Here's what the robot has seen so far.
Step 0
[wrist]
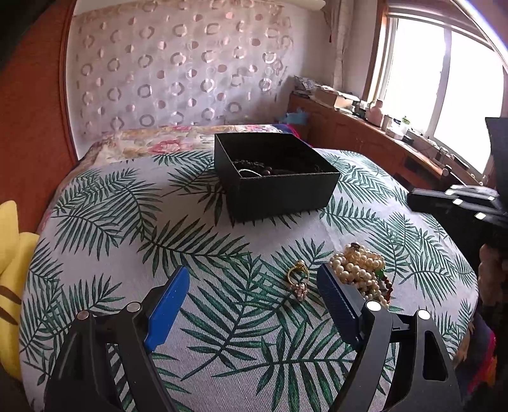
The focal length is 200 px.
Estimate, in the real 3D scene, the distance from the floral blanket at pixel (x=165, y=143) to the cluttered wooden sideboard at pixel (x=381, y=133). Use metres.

roughly 1.47 metres

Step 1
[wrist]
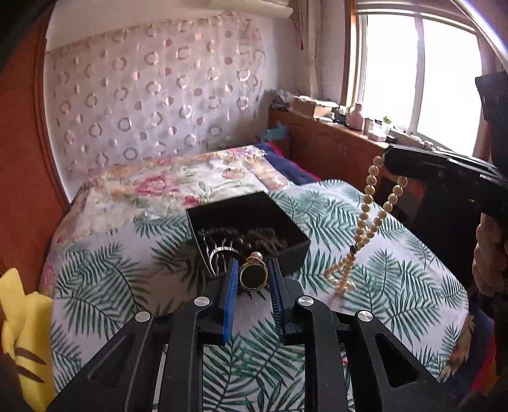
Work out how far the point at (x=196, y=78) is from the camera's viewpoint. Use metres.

1.51 metres.

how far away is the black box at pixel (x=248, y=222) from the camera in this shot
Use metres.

Roughly 0.32 metres.

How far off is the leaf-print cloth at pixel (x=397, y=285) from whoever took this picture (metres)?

About 0.23 metres.

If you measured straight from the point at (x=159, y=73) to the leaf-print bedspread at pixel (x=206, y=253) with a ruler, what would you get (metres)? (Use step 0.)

~1.99 metres

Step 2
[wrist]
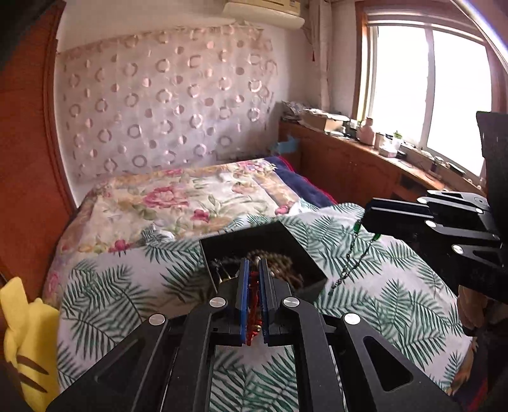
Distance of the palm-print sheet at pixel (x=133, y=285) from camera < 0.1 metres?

no

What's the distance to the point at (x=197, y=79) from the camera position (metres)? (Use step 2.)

I'd say 1.49 metres.

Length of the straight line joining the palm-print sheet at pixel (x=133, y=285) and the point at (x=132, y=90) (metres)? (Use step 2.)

~1.89 metres

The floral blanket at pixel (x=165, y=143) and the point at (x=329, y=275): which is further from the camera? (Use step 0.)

I think the floral blanket at pixel (x=165, y=143).

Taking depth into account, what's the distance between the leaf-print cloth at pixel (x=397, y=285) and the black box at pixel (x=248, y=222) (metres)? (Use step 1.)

About 0.27 metres, straight-line.

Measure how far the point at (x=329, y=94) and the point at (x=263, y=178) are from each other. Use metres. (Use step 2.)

Straight line: 1.43 metres.

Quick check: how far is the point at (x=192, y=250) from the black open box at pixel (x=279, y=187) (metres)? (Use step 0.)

Close to 0.11 metres.

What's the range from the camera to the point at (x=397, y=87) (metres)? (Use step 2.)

Roughly 1.14 metres from the viewpoint.

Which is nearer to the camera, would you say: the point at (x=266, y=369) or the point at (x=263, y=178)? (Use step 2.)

It's the point at (x=266, y=369).

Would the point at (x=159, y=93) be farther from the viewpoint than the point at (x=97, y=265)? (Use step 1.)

yes

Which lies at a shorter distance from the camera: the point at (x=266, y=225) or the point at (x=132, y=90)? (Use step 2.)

That's the point at (x=266, y=225).

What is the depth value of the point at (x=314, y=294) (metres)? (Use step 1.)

The point at (x=314, y=294) sits about 0.23 metres away.

